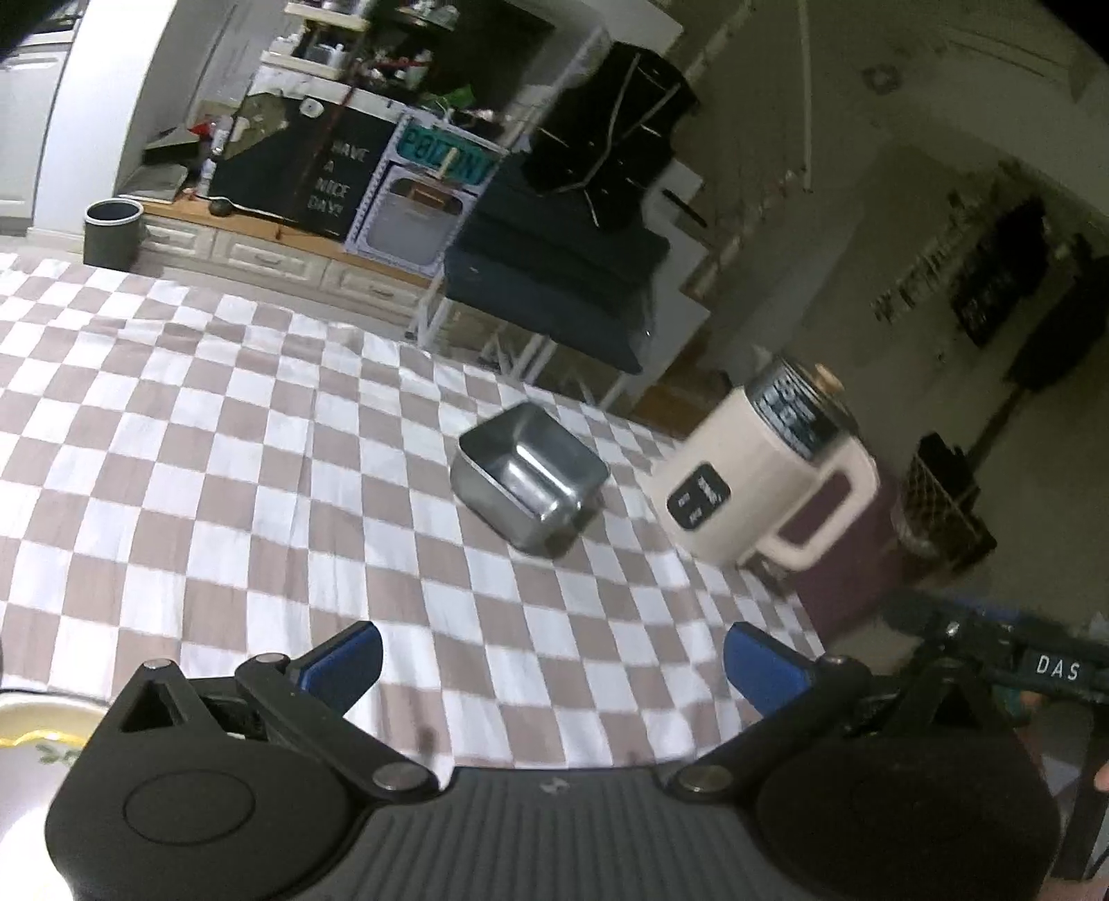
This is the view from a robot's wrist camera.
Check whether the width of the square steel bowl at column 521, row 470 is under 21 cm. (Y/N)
Y.
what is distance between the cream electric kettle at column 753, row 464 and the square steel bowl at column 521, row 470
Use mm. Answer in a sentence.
The Euclidean distance from the cream electric kettle at column 753, row 464 to the square steel bowl at column 521, row 470 measures 221 mm.
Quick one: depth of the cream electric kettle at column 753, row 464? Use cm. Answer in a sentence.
From the lens, the cream electric kettle at column 753, row 464 is about 47.4 cm away.
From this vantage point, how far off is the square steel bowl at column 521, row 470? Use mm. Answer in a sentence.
From the viewpoint of this photo, the square steel bowl at column 521, row 470 is 465 mm away.
